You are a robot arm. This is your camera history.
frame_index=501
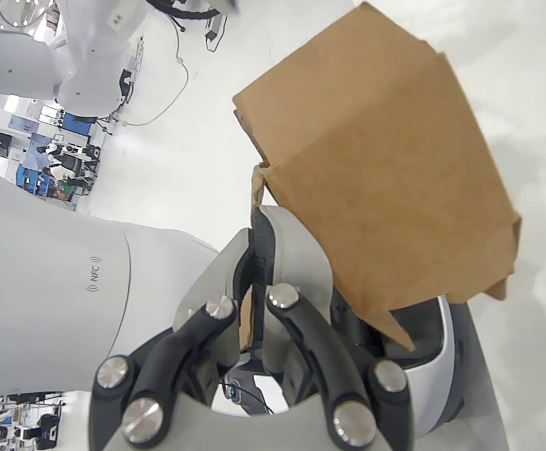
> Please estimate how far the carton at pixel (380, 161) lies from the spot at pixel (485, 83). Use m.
0.251
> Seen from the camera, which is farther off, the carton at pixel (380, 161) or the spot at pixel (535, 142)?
spot at pixel (535, 142)
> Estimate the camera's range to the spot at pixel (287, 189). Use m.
0.120
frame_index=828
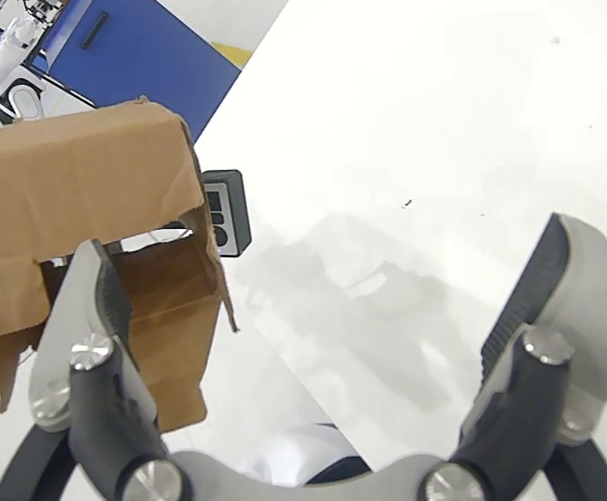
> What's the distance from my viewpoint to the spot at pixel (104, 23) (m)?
1.229
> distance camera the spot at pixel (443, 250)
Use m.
0.377
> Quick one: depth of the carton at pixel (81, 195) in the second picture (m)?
0.141
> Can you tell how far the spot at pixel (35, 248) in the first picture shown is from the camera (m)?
0.250
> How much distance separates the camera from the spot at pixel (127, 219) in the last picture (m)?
0.148
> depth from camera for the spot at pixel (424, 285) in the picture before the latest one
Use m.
0.129
